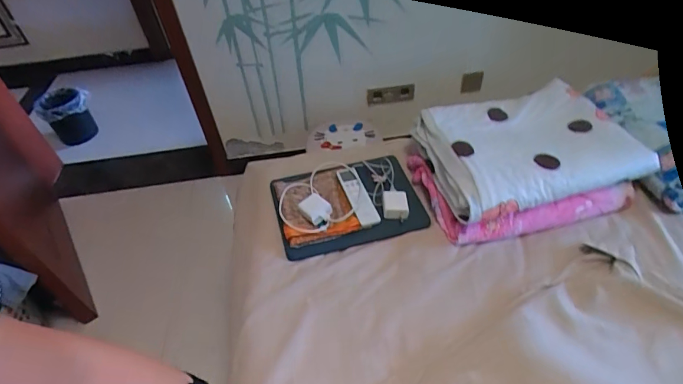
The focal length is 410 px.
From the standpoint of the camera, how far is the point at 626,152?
2.925 ft

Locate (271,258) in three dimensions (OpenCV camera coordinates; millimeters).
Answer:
(-158, 150, 927)

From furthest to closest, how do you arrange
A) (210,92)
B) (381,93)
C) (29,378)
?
(210,92) > (381,93) > (29,378)

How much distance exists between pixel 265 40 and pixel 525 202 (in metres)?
0.951

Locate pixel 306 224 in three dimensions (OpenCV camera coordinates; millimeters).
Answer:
(-79, 72, 927)

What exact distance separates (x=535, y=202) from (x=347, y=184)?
0.415m

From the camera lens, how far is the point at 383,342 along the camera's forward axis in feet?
2.412

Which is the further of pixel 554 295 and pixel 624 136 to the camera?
pixel 624 136

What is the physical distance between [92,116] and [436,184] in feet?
6.707

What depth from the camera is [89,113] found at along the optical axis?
223.2 centimetres

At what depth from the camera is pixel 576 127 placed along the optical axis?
0.934 metres

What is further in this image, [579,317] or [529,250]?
[529,250]

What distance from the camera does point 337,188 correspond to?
1012 millimetres

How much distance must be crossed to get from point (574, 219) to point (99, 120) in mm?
2259

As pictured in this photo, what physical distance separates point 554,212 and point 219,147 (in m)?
1.449

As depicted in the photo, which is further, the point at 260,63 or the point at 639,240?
the point at 260,63

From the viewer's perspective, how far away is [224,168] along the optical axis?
1937 millimetres

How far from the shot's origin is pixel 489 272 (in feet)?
2.695

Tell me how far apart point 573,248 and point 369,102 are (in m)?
1.058

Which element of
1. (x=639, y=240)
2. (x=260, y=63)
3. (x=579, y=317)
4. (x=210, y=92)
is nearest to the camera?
(x=579, y=317)

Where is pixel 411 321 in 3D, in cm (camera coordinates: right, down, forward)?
(12.8, 23.7, 75.7)

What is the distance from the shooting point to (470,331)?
0.726 metres

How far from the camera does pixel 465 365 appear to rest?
0.683 meters
